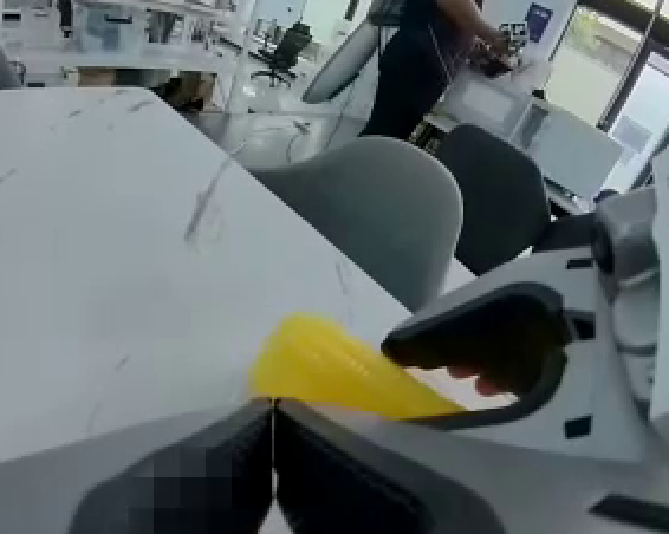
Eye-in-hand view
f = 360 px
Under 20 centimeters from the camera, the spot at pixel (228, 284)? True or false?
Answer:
false
